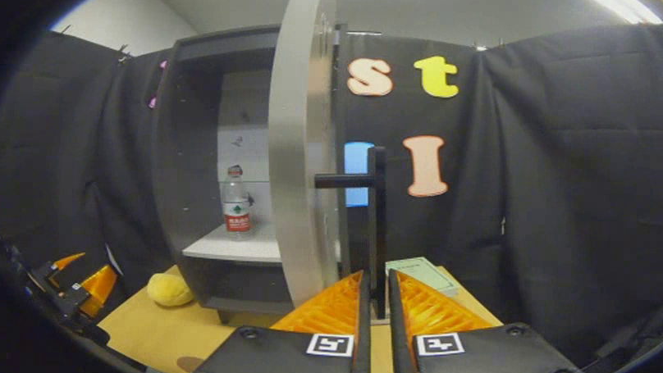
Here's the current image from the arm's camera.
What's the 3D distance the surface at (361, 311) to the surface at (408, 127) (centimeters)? 94.8 centimeters
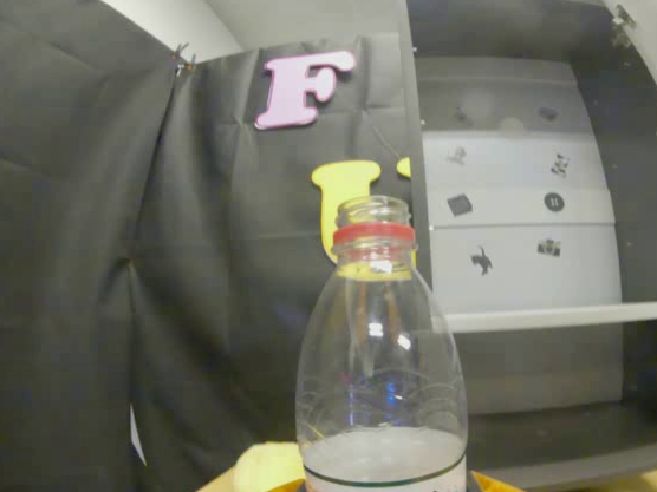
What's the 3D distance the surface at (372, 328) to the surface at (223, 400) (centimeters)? 89.9 centimeters
